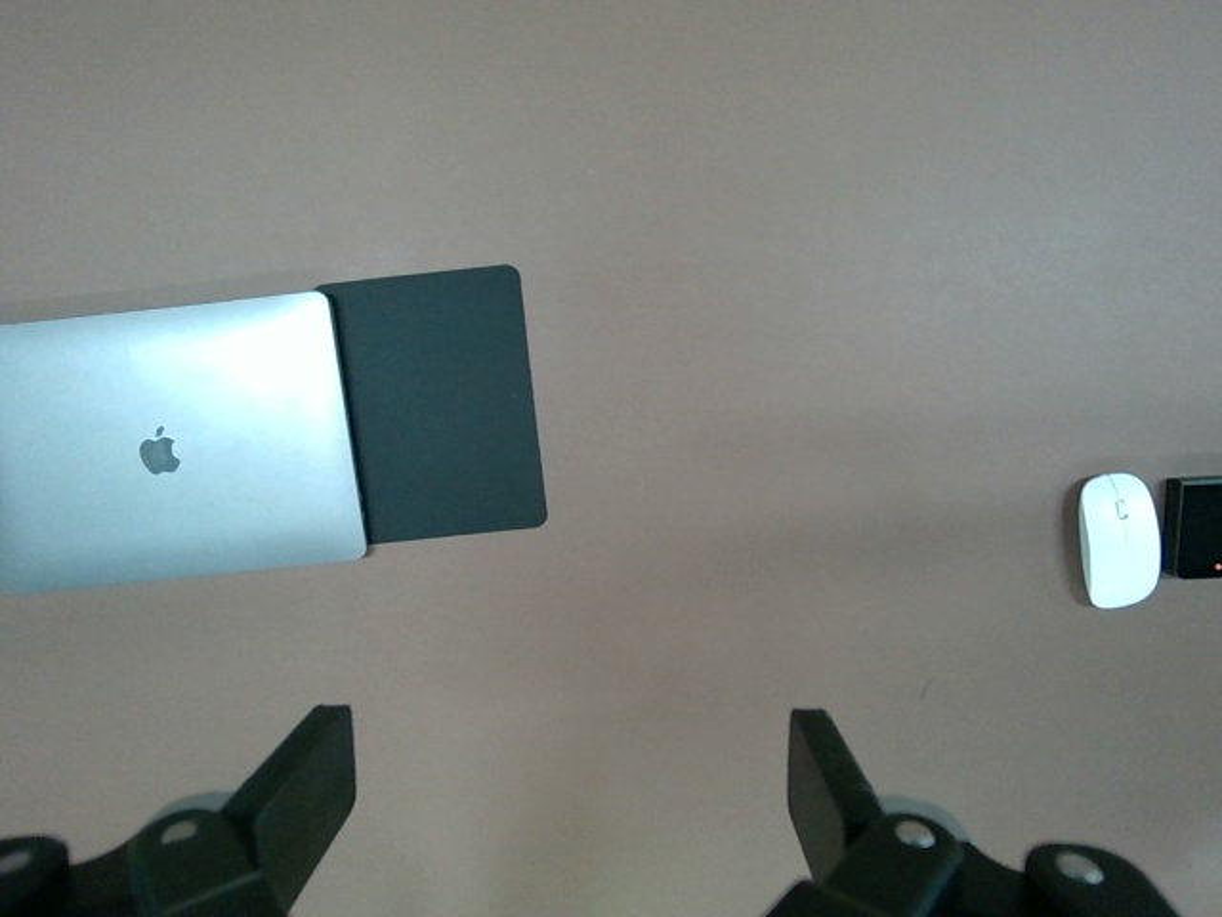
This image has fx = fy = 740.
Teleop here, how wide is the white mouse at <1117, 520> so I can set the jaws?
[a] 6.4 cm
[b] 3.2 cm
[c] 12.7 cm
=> [a] 6.4 cm
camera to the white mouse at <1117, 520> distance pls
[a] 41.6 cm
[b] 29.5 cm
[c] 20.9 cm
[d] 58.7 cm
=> [d] 58.7 cm
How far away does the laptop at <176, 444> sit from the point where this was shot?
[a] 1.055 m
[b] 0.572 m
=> [b] 0.572 m
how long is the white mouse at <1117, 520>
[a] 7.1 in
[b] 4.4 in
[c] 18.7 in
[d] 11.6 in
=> [b] 4.4 in
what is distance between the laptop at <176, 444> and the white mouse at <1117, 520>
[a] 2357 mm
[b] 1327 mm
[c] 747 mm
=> [c] 747 mm
